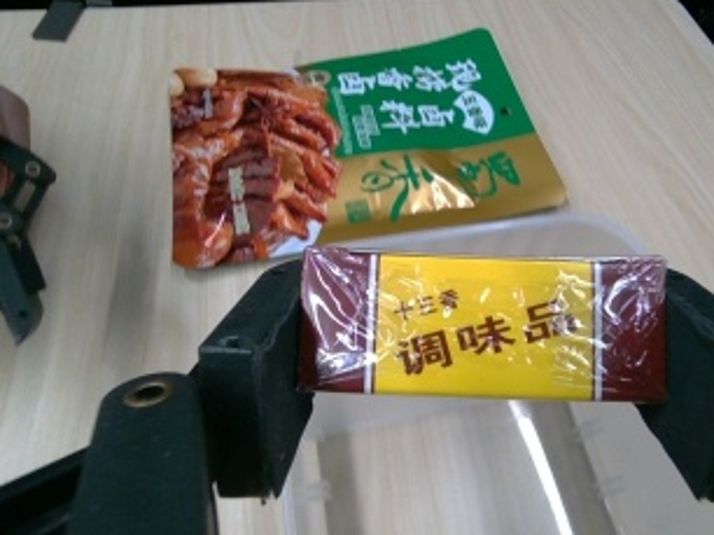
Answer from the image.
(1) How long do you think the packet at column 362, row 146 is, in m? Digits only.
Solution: 0.229
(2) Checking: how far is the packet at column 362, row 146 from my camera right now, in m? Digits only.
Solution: 0.316
